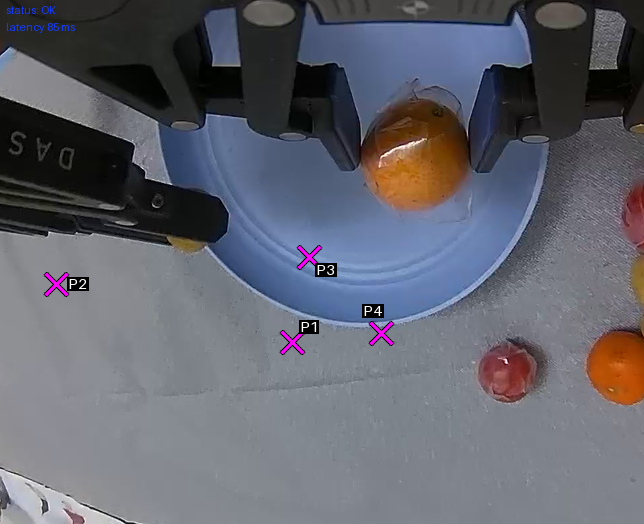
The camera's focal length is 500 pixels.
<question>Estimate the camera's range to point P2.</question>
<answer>Approx. 16.4 inches.</answer>
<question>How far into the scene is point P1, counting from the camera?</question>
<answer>Approx. 12.5 inches.</answer>
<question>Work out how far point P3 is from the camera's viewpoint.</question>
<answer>Approx. 10.8 inches.</answer>
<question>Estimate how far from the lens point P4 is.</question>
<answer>Approx. 11.2 inches.</answer>
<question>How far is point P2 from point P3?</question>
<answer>Approx. 11.1 inches.</answer>
